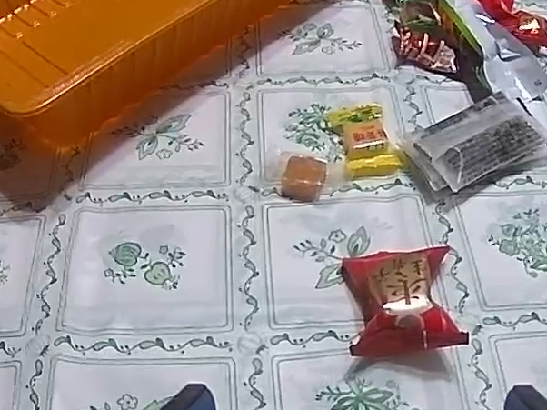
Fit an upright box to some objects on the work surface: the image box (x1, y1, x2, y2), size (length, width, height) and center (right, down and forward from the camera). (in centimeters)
1. red snack packet: [342, 246, 469, 357], [5.0, 4.7, 3.0], [5.7, 4.4, 29.6] cm

